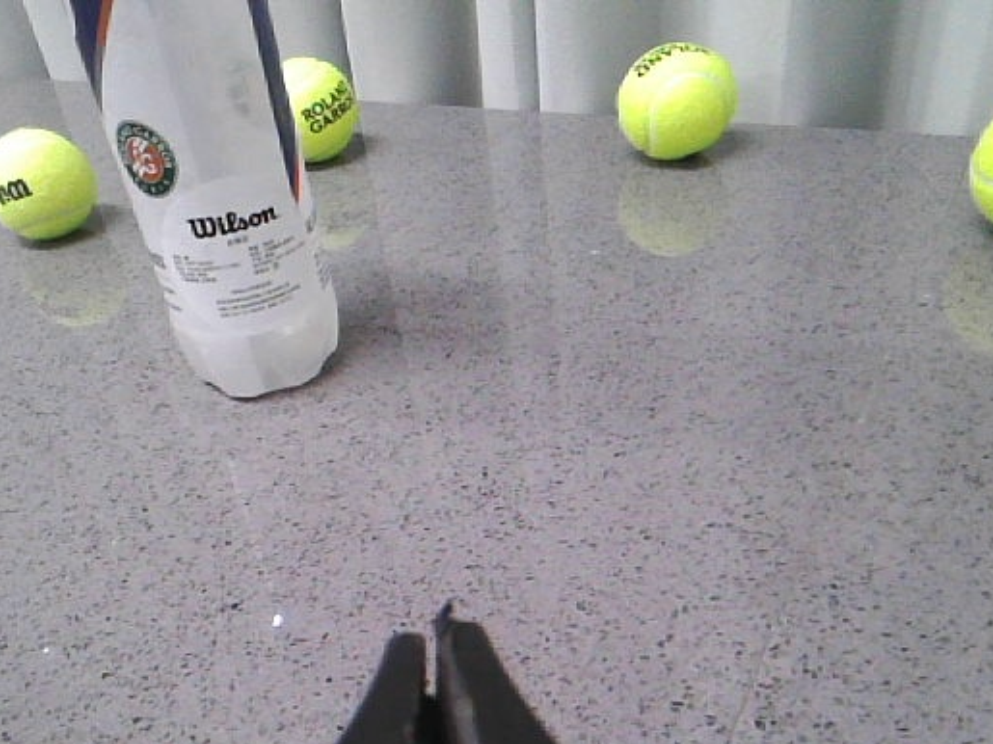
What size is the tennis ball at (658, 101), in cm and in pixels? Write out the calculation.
Physical size: about 6.8 cm
Edge pixels: (617, 101), (735, 101)
Apparent size = 735 - 617 = 118 px
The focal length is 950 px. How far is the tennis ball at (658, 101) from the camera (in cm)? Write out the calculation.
Depth = focal length * physical size / apparent size = 950 * 6.8 / 118 = 54.7 cm
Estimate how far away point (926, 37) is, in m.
0.58
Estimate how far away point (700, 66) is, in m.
0.55
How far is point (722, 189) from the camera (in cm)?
55.0
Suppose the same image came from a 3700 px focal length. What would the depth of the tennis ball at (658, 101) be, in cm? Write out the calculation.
Depth = focal length * physical size / apparent size = 3700 * 6.8 / 118 = 213.2 cm
